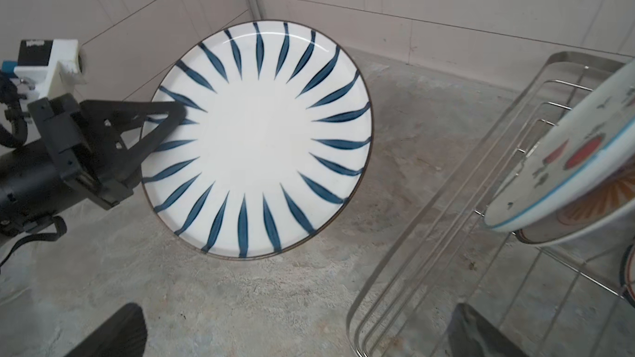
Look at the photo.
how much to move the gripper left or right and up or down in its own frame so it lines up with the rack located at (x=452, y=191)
right by 21.8 cm, then down by 14.7 cm
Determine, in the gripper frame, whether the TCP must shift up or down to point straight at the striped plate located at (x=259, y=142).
down
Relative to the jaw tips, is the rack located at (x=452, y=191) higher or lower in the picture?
higher
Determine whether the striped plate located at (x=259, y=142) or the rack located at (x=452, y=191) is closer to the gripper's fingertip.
the striped plate
